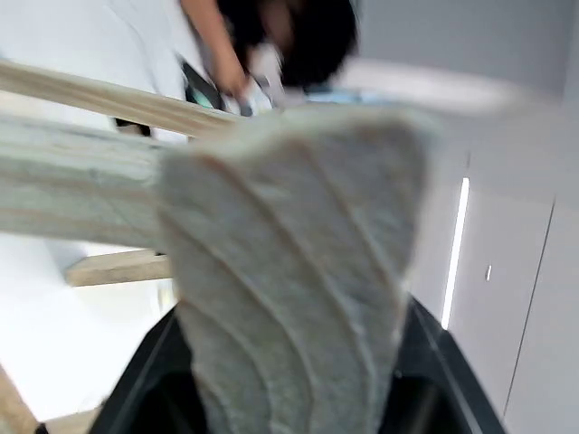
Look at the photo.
proximity winner point x=64, y=38 vs point x=99, y=48 = point x=64, y=38
camera range gap point x=202, y=41 over point x=46, y=353 (inches) = 16.5
depth of point x=300, y=289 (inches) = 2.1
line length point x=64, y=38 to point x=300, y=289 (inches) = 14.9
point x=33, y=37 vs point x=79, y=36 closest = point x=33, y=37
measured distance point x=79, y=36 to point x=99, y=48 (inches) = 1.3
